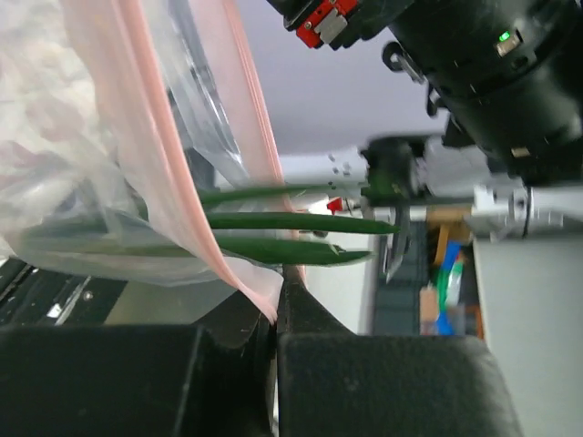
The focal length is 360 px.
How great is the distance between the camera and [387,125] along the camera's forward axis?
0.768 meters

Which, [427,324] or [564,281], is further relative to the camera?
[564,281]

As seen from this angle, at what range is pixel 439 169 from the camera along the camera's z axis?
1.304 ft

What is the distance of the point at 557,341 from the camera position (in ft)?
7.454

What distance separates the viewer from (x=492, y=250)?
278.8 cm

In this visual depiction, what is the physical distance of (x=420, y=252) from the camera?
102.15 inches

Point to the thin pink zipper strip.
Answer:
[182,174]

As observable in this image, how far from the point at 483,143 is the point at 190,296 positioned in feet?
1.950

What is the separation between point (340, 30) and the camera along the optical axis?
112mm

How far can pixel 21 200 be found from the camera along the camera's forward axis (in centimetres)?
37.6

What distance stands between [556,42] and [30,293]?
48.6 centimetres

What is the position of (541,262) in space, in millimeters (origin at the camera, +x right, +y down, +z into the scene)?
(1837, 295, 2619)

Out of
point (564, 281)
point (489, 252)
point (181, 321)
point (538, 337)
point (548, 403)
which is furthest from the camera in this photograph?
point (489, 252)

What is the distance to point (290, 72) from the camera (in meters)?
0.698

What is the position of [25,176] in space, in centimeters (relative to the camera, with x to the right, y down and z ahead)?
(-29.0, -5.0, 38.0)

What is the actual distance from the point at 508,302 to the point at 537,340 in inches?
11.62

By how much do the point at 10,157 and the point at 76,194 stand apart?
0.239 ft

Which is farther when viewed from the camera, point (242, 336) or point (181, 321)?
point (181, 321)
